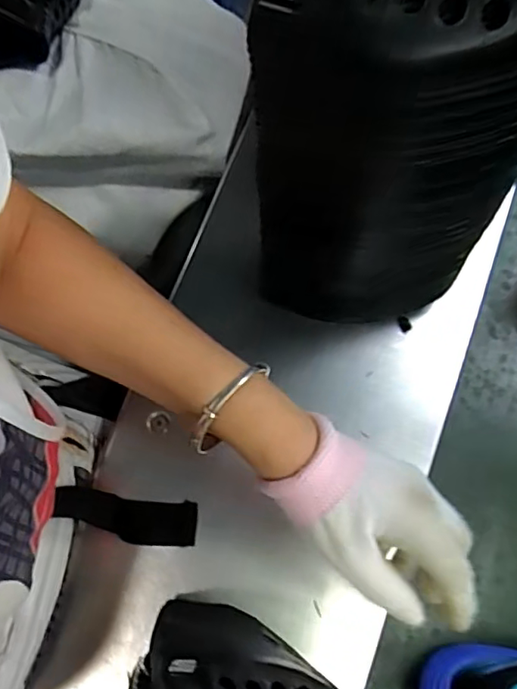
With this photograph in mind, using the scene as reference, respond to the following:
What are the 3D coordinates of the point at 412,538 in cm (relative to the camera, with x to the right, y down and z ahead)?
(7.9, 10.5, 29.2)

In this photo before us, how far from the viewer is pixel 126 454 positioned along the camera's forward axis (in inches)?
20.12

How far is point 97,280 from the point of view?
1.025 ft

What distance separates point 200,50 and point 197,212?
13.9 cm

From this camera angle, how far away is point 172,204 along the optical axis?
610 mm

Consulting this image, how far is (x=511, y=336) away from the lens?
513 mm

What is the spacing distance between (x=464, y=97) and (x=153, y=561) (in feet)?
1.078

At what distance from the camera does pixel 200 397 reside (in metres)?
0.310

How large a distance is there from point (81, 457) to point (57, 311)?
0.436 feet

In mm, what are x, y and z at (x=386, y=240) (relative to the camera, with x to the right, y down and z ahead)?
(76, -57, 376)

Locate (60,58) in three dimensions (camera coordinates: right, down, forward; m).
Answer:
(-0.178, -0.240, 0.541)

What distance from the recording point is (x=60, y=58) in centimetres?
54.1

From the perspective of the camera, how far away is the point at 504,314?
52.1cm

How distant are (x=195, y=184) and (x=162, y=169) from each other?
4.3 cm

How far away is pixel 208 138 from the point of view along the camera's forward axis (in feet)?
1.754

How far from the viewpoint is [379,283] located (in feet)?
1.379
